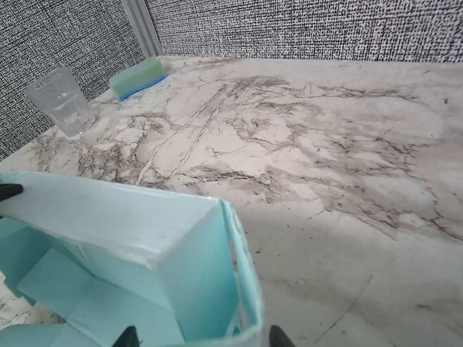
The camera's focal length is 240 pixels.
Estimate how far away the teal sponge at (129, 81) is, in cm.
47.1
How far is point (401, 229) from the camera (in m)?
0.159
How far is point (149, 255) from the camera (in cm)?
7.0
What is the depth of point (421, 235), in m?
0.153
